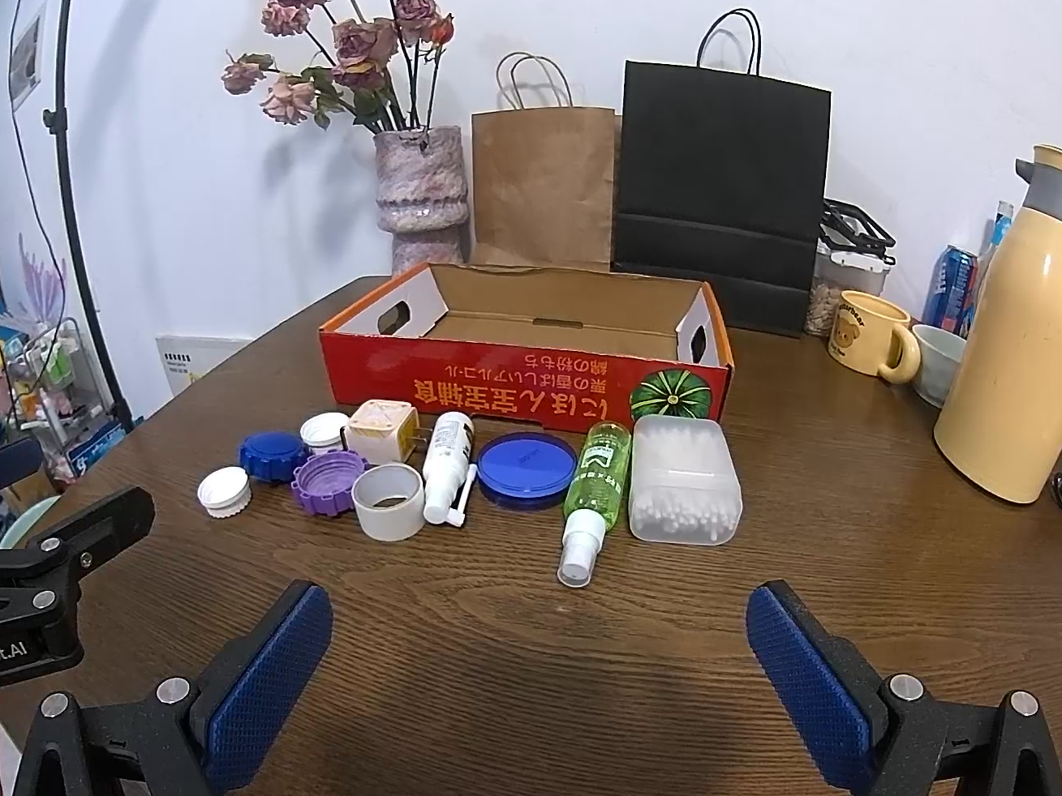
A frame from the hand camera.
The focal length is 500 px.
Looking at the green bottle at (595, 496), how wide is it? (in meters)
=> 0.032
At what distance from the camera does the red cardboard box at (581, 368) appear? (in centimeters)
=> 34.9
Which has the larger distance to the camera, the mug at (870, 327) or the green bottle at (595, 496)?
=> mug
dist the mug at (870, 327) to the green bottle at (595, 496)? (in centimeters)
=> 41.9
